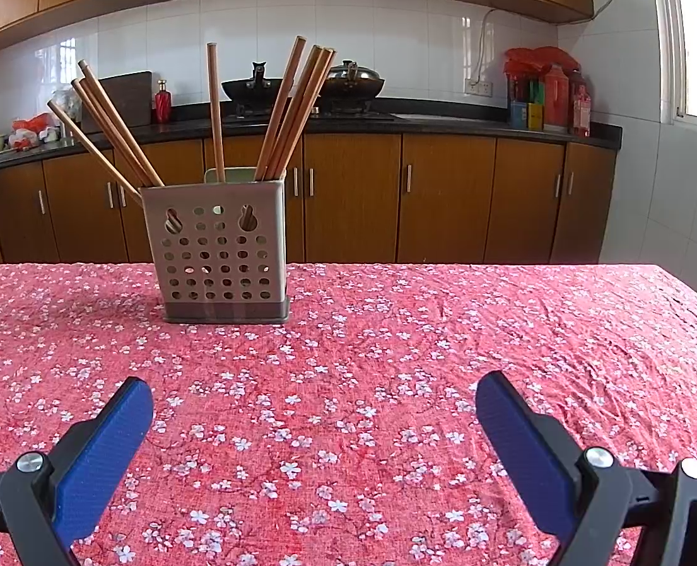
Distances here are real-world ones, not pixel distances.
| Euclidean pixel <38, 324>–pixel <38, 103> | 7 feet. |
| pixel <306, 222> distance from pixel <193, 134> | 2 feet. |
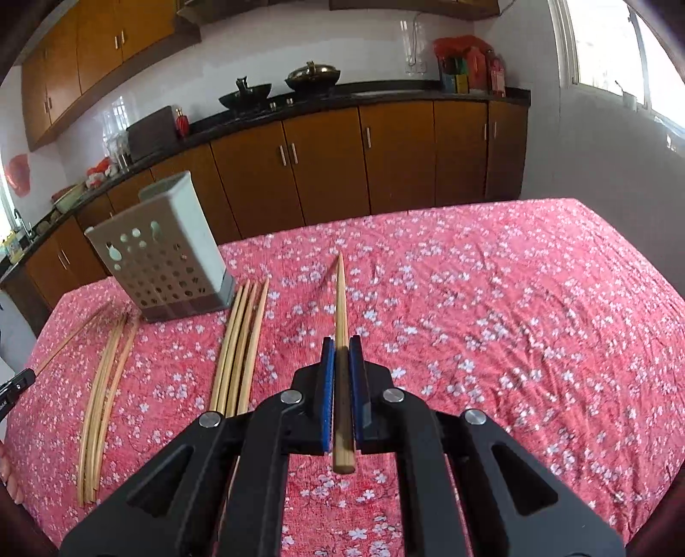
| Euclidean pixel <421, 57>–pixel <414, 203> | 4 feet. |
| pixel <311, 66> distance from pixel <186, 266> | 5 feet. |
